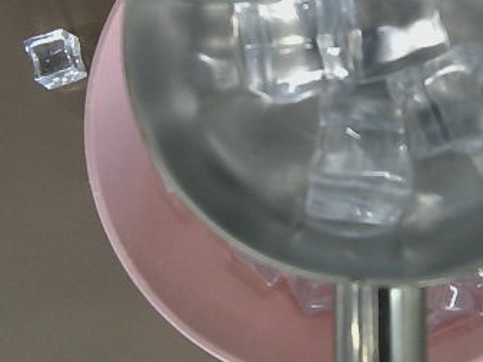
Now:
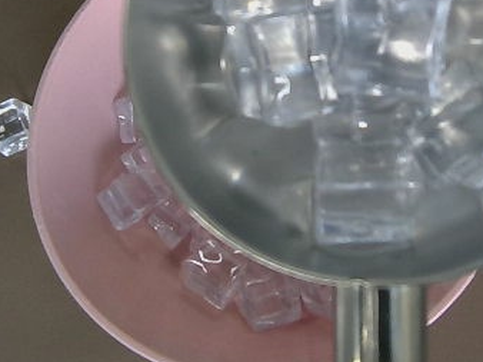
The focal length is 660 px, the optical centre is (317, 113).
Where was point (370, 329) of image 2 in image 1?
moved
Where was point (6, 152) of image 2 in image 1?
[49, 85]
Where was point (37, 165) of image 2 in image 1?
[95, 123]
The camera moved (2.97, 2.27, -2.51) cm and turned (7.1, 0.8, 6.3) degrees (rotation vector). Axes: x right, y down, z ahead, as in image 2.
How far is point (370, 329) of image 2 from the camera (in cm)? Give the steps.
In image 1: it moved, so can't triangulate
Depth ~ 11.5 cm
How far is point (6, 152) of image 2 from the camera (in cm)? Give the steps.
In image 1: (49, 85)
Lens distortion: small
Corrected for the turn = (49, 85) rotated by (-7.1, -0.8, -6.3) degrees = (40, 197)
Disparity in y = 197 - 152 = 45 px
Pixels from centre = 197 - 113 = 84 px
Depth = (focal length * move down - pixels from centre * move ahead) / disparity = (660 * 2.27 - 84 * (-2.51)) / 45 = (1498.2 - (-210.84)) / 45 = 1709.04 / 45 = 38.0 cm
